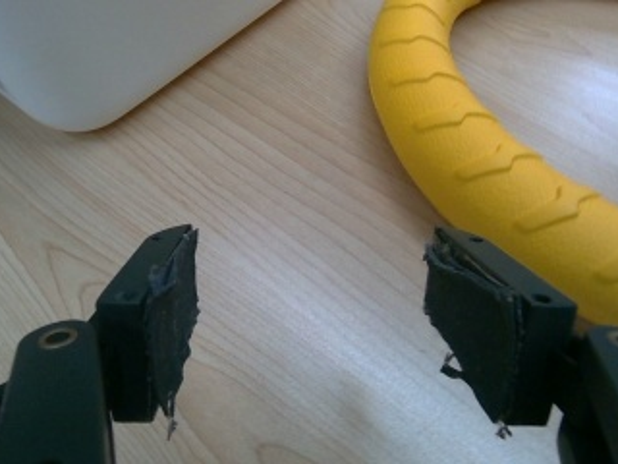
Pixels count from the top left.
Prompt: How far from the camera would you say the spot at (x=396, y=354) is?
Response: Somewhere near 165mm.

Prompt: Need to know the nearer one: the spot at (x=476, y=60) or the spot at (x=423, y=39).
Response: That's the spot at (x=423, y=39).

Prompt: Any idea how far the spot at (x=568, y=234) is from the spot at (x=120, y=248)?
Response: Straight line: 175mm.

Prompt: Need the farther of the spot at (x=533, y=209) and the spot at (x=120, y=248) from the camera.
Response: I'd go with the spot at (x=120, y=248).

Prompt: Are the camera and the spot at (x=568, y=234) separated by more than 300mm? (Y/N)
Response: N

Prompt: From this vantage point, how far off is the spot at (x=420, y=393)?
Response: It's 158mm away.

